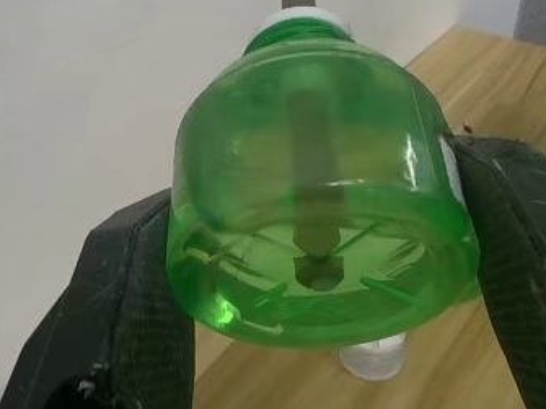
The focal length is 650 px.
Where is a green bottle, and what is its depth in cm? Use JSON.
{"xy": [321, 225], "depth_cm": 8.1}
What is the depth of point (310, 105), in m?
0.089
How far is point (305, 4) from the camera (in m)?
0.127
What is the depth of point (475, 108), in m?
0.474
